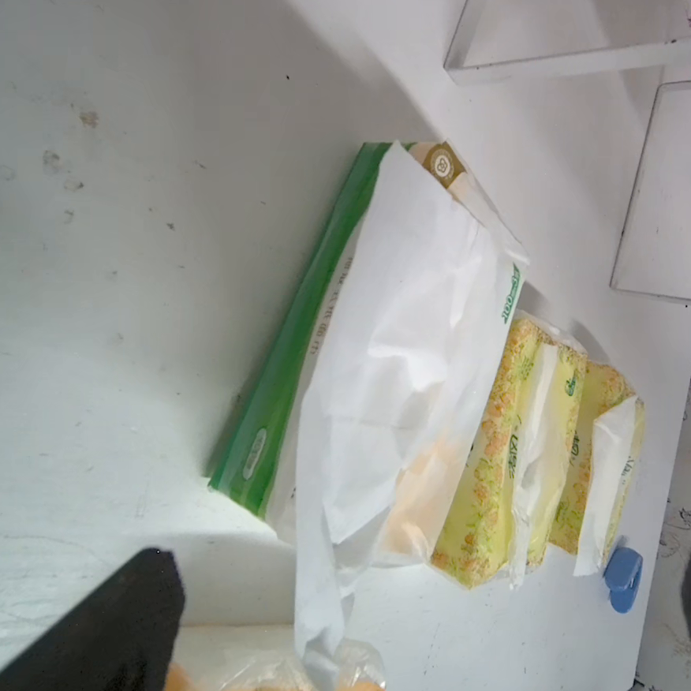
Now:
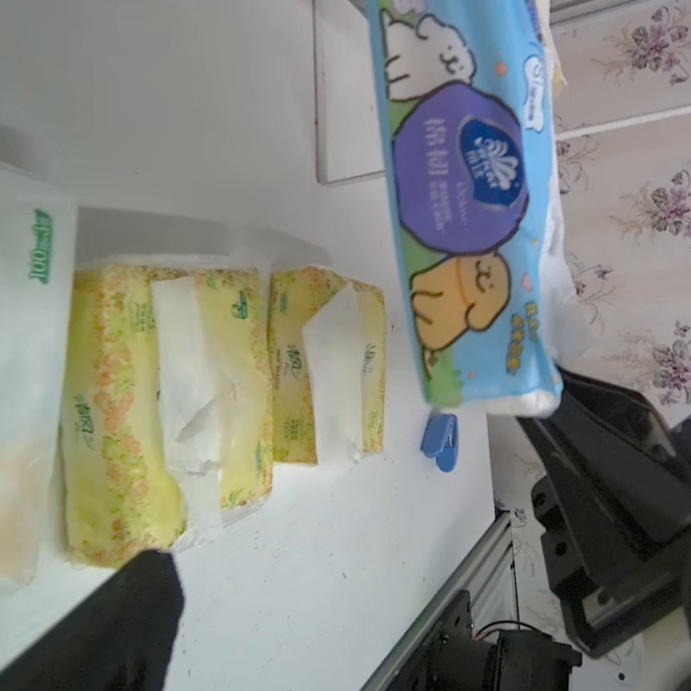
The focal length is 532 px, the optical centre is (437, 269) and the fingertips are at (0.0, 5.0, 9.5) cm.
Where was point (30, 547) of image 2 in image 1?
[434, 529]
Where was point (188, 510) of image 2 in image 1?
[514, 551]
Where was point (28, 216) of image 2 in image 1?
[511, 268]
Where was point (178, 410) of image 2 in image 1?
[523, 458]
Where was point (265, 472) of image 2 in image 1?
[545, 542]
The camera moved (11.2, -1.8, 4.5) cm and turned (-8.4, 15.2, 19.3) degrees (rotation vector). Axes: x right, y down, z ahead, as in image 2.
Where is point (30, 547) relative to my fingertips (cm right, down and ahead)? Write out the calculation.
In image 1: (434, 529)
Lens distortion: small
With the camera's turn undone = (434, 529) rotated by (8.4, -15.2, -19.3) degrees = (368, 453)
Disparity in x = 368 - 30 = 338 px
Pixels from centre = 368 - 437 = -69 px
Depth = (focal length × move right - pixels from centre × move ahead) / disparity = (532 × 11.2 - (-69) × 4.5) / 338 = (5958.4 - (-310.5)) / 338 = 6268.9 / 338 = 18.5 cm
Right of the camera ≈ -14.2 cm
Down from the camera ≈ 9.1 cm
Offset = (right, down, depth) - fingertips = (-14.2, 9.1, 18.5) - (0.0, 5.0, 9.5) = (-14.2, 4.1, 9.0) cm
Would the fingertips close on that exact spot? no
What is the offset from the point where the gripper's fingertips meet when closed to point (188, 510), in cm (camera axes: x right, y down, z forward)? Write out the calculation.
In image 1: (514, 551)
Lens distortion: small
With the camera's turn undone = (514, 551) rotated by (8.4, -15.2, -19.3) degrees = (444, 439)
Disparity in x = 444 - 188 = 256 px
Pixels from centre = 444 - 437 = 7 px
Depth = (focal length × move right - pixels from centre × move ahead) / disparity = (532 × 11.2 - 7 × 4.5) / 256 = (5958.4 - 31.5) / 256 = 5926.9 / 256 = 23.2 cm
Right of the camera ≈ -10.9 cm
Down from the camera ≈ 9.9 cm
Offset = (right, down, depth) - fingertips = (-10.9, 9.9, 23.2) - (0.0, 5.0, 9.5) = (-10.9, 4.9, 13.7) cm
Would the fingertips close on that exact spot? no
